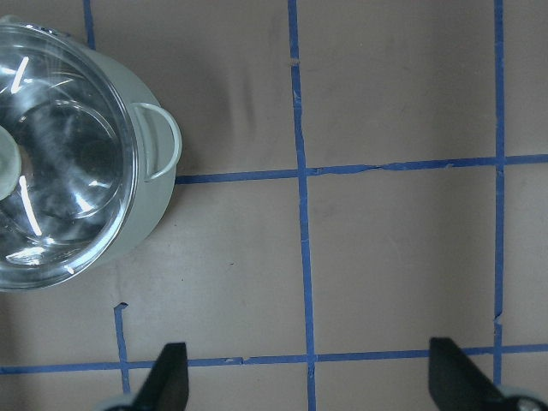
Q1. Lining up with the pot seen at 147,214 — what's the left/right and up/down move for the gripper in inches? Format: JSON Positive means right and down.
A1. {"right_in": -5.7, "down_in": -1.0}

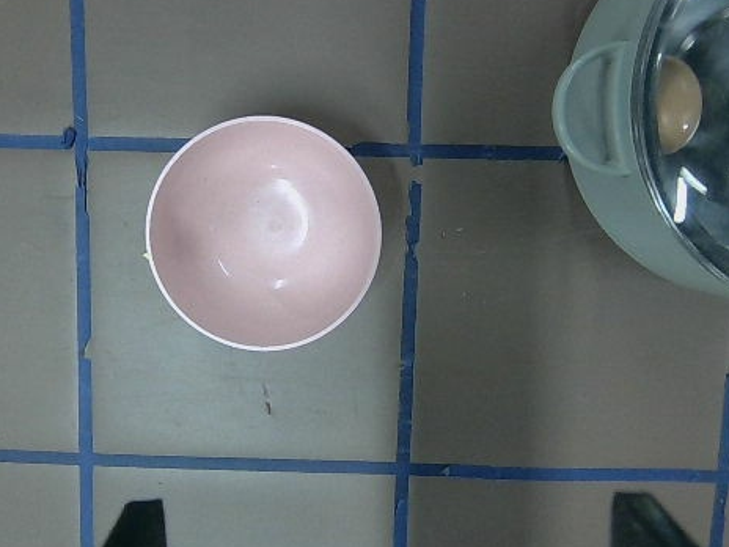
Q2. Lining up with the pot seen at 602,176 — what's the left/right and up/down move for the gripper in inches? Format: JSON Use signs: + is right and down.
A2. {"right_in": 6.0, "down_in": -3.0}

